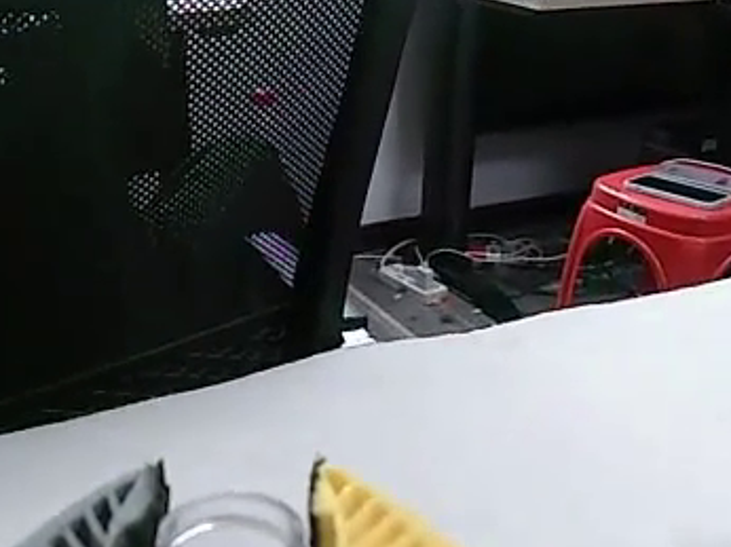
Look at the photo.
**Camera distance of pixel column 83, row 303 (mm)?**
Estimated at 533 mm.

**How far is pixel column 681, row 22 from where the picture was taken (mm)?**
2372 mm from the camera.

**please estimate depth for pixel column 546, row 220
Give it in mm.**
2493 mm.

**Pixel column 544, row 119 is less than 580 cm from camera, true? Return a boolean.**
true

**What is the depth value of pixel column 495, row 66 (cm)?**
Approximately 224.1 cm.

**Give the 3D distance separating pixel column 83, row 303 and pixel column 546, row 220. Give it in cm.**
Estimated: 206.0 cm.

